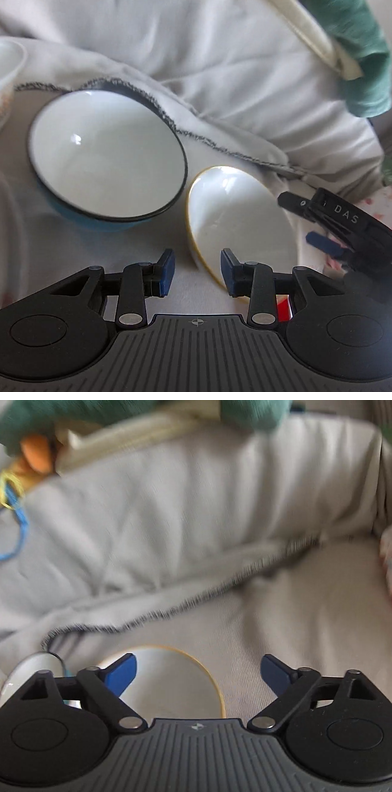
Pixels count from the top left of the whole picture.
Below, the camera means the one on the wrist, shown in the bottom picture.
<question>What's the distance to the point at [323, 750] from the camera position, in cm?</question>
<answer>4.2 centimetres</answer>
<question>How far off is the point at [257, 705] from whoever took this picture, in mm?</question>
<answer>196 millimetres</answer>
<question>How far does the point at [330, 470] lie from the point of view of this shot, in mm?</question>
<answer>332 millimetres</answer>
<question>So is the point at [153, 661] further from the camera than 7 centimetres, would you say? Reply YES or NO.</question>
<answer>YES</answer>
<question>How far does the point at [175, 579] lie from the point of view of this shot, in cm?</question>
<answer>41.5 centimetres</answer>
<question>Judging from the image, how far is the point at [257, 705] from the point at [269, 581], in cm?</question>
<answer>18.5 centimetres</answer>
